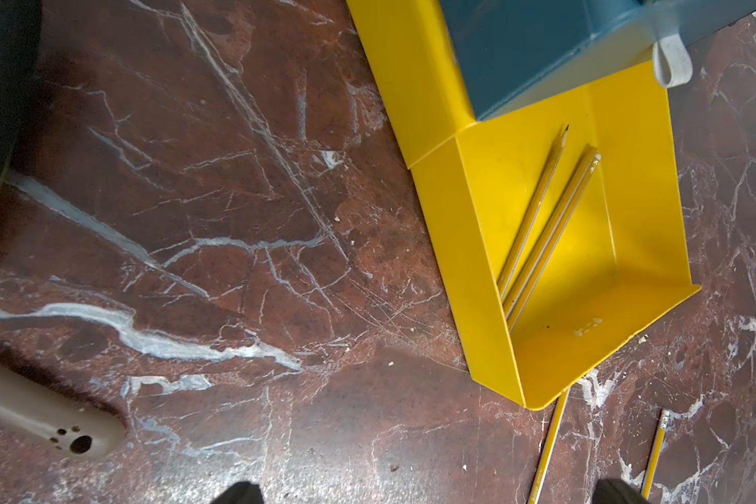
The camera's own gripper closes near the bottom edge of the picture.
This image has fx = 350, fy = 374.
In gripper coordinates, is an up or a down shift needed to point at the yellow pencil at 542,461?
down

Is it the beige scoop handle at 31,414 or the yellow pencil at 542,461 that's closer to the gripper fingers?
the beige scoop handle

